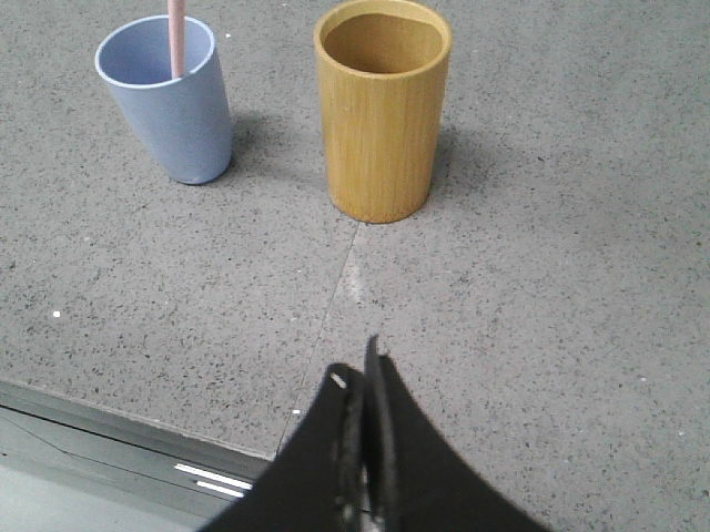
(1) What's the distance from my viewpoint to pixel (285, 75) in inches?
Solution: 20.1 inches.
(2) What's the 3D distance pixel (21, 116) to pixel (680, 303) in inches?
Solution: 21.5 inches.
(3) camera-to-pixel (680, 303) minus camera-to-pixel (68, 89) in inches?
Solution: -5.7 inches.
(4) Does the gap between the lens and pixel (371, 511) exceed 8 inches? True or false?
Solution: False.
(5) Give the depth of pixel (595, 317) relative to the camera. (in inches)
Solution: 14.1 inches.
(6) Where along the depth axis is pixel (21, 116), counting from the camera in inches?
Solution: 19.2 inches.
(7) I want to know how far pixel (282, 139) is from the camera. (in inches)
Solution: 18.3 inches.
